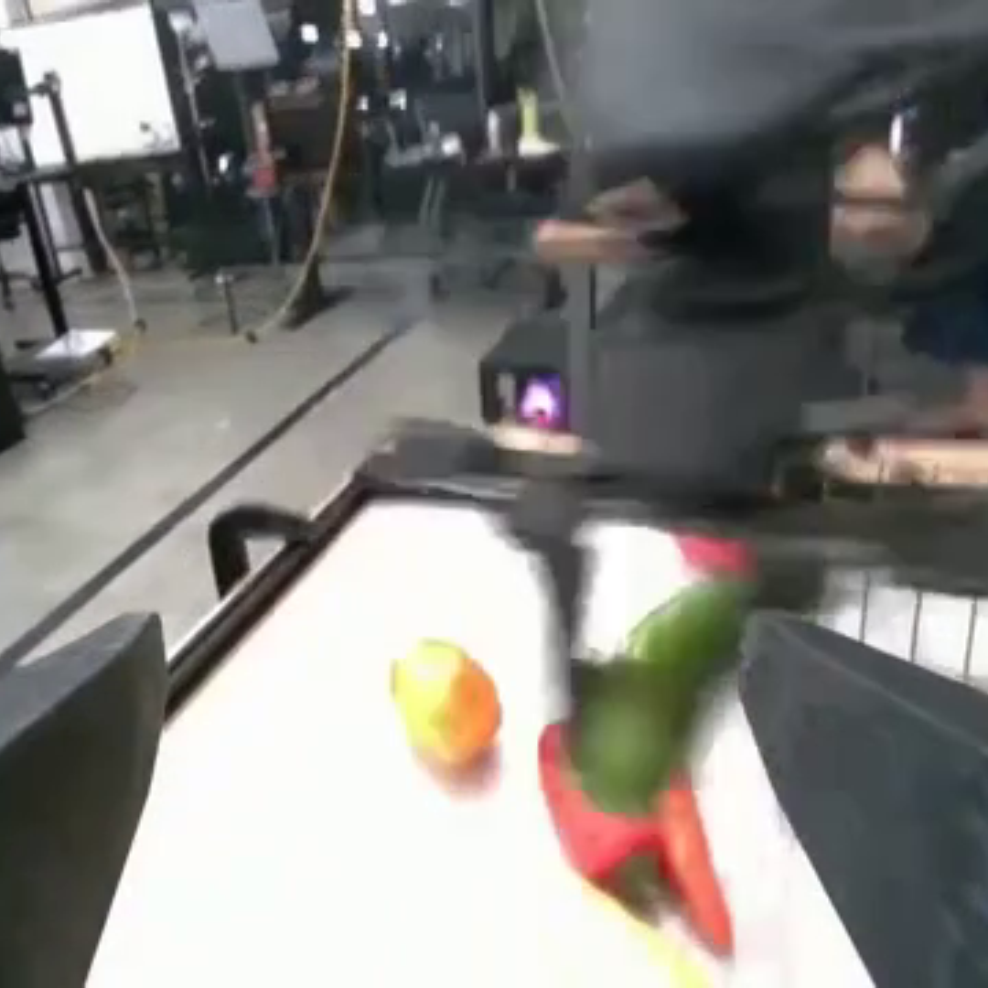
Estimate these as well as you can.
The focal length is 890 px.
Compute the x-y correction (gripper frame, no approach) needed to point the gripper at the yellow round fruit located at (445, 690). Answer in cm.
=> right: 2.9 cm and down: 20.6 cm
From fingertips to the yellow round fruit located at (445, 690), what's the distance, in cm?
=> 38.6 cm
